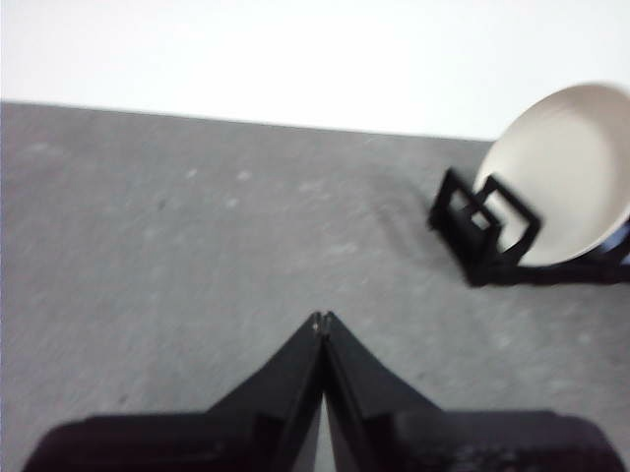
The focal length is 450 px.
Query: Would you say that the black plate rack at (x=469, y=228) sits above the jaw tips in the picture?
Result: Yes.
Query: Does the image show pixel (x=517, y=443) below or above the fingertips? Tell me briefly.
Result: In the image, pixel (x=517, y=443) is below the fingertips.
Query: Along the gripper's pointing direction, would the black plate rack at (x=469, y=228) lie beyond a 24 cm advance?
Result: yes
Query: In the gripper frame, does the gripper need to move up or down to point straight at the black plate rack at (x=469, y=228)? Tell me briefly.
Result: The gripper should go down.
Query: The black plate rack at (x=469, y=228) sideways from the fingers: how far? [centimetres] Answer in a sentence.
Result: The off-center distance of the black plate rack at (x=469, y=228) from the gripper centerline is 15.9 cm to the right.
